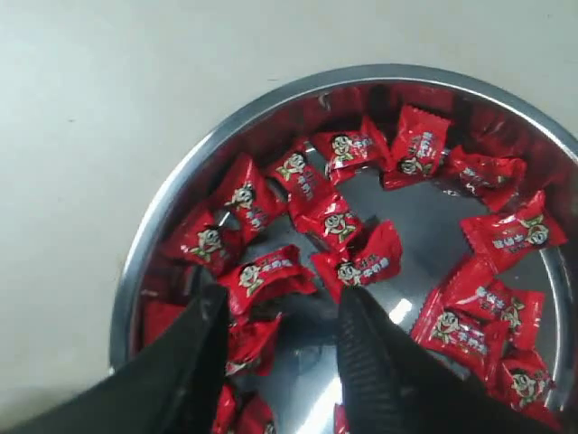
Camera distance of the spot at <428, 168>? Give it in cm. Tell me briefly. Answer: About 21.8 cm.
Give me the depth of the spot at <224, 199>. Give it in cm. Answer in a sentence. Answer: Its depth is about 21.2 cm.
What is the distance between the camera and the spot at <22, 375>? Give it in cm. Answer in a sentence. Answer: It's 21.5 cm away.
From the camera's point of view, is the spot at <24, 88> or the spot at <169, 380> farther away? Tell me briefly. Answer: the spot at <24, 88>
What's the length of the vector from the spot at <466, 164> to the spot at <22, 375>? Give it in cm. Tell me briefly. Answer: Approximately 23.6 cm.
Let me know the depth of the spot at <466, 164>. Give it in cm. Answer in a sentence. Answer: The depth is 21.5 cm.
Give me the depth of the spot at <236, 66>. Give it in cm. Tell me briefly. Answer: Maybe 23.7 cm.
